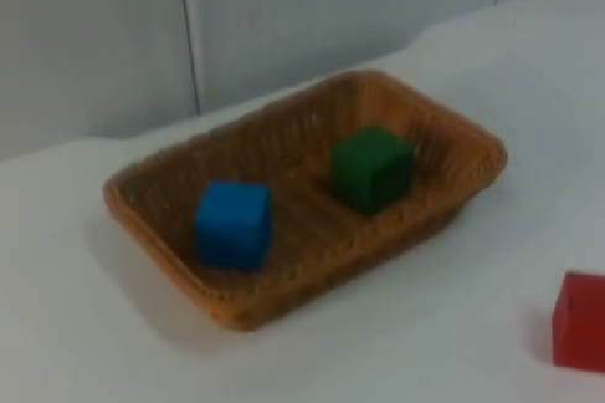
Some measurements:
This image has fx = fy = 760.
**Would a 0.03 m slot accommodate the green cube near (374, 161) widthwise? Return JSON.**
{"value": false}

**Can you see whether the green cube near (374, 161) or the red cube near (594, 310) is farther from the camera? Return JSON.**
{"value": "green cube"}

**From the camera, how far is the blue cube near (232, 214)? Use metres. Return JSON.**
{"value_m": 0.580}

